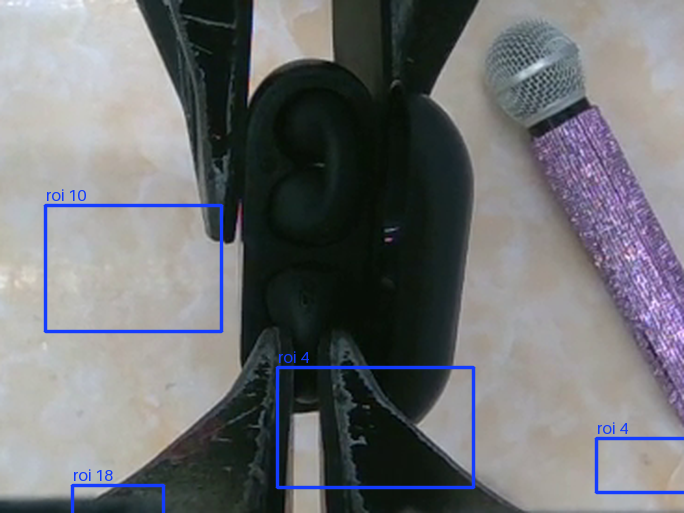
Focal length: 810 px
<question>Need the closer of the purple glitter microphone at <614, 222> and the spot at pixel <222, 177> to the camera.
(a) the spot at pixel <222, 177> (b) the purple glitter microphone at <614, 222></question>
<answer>(a) the spot at pixel <222, 177></answer>
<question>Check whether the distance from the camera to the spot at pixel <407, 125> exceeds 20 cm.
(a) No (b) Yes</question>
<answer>(a) No</answer>
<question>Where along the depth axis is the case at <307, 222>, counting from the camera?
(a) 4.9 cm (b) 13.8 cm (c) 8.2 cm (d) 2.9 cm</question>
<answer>(b) 13.8 cm</answer>
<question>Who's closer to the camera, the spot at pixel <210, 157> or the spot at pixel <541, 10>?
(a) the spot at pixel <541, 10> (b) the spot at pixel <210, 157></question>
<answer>(b) the spot at pixel <210, 157></answer>
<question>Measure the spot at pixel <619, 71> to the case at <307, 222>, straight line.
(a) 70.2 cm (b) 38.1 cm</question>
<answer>(b) 38.1 cm</answer>
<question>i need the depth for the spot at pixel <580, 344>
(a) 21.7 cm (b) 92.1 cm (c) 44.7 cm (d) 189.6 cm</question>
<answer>(c) 44.7 cm</answer>
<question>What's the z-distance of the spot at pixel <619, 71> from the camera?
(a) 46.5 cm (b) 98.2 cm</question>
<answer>(a) 46.5 cm</answer>
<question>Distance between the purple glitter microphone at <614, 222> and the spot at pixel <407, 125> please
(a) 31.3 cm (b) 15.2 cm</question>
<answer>(a) 31.3 cm</answer>
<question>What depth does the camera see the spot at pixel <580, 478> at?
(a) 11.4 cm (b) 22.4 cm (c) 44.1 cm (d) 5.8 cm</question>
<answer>(c) 44.1 cm</answer>
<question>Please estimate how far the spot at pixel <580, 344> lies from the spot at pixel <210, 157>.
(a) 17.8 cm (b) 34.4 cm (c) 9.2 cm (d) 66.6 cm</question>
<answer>(b) 34.4 cm</answer>
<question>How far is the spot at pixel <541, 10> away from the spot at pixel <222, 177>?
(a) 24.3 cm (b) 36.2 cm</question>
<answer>(b) 36.2 cm</answer>
